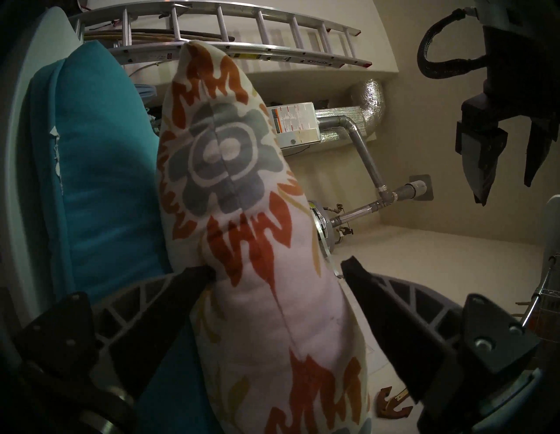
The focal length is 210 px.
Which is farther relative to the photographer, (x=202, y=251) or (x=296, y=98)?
(x=296, y=98)

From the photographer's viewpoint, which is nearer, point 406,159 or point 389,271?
point 389,271

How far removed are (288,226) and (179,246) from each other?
62 mm

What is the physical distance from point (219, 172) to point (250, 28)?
1.948m

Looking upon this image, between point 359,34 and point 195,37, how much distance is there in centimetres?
157.2

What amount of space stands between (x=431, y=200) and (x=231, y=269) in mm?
2645

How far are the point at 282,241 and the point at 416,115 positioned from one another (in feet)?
8.572

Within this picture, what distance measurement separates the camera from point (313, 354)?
8.7 cm

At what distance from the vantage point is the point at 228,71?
0.114 m

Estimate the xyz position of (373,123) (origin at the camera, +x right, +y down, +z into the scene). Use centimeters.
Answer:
(106.4, -97.3, 223.2)

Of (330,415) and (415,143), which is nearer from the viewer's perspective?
(330,415)

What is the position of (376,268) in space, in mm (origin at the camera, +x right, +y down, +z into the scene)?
(850, 483, 1759)

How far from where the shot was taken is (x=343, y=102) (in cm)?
241.6

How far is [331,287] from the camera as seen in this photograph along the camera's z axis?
0.105 metres

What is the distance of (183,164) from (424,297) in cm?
12.5

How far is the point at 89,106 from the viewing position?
11.6 centimetres

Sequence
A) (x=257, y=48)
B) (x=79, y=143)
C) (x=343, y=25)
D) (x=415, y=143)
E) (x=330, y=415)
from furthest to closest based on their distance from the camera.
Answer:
(x=415, y=143)
(x=343, y=25)
(x=257, y=48)
(x=79, y=143)
(x=330, y=415)

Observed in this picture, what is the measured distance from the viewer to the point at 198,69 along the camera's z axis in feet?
0.352

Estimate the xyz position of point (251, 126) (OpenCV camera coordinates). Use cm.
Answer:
(-1.4, -4.6, 11.2)

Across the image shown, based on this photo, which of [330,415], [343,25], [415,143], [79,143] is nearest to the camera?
[330,415]

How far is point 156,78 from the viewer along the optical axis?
4.412 ft

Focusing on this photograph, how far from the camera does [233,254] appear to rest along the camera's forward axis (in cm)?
9.7

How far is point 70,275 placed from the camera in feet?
0.317
